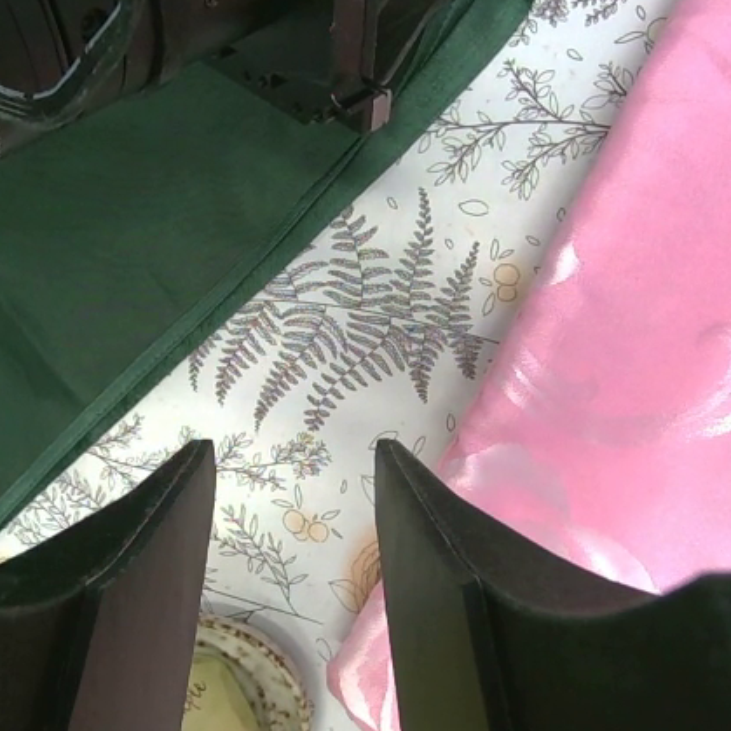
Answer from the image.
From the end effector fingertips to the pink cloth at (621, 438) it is 0.14 meters.
